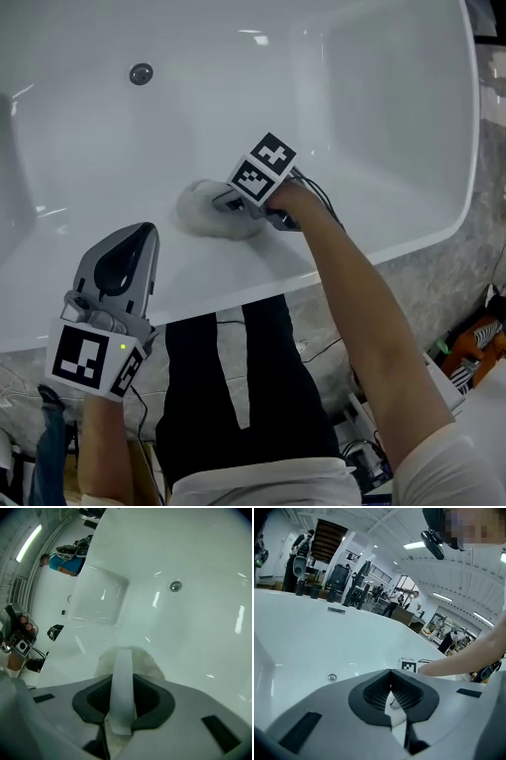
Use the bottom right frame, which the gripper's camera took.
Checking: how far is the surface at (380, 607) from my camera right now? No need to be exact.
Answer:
Roughly 3.4 m
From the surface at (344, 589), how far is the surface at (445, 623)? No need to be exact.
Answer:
Roughly 6.3 m
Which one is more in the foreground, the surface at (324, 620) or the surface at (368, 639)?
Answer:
The surface at (324, 620)
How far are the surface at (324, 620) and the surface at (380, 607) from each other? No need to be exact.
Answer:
Roughly 3.2 m
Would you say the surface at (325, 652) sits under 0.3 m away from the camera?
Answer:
No
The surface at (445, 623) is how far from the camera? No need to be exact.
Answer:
Roughly 4.0 m
